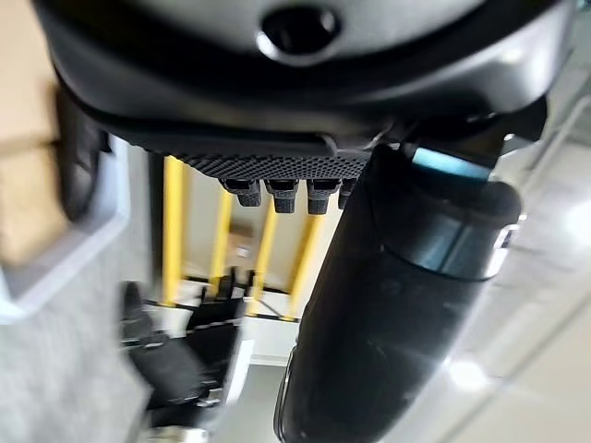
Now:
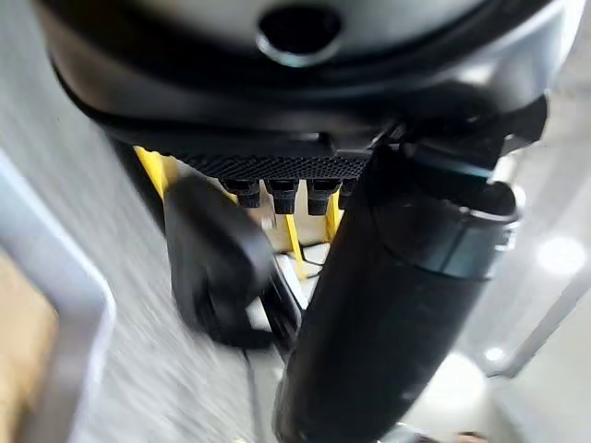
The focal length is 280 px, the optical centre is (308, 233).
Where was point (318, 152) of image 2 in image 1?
on the gripper
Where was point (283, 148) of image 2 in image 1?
on the gripper
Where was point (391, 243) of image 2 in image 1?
on the gripper
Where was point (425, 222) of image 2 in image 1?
on the gripper
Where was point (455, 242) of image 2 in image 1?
on the gripper
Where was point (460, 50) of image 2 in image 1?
on the gripper
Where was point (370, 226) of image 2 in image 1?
on the gripper
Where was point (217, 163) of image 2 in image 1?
on the gripper
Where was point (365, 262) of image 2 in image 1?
on the gripper
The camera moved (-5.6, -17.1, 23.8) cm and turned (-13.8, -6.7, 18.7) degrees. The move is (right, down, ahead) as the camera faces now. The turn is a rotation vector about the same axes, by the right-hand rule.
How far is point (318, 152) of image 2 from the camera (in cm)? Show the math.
Same point in image 1: it moves with the camera, so can't triangulate
Depth: about 6.6 cm
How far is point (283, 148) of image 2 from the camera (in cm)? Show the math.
Same point in image 1: it moves with the camera, so can't triangulate
Depth: about 6.4 cm
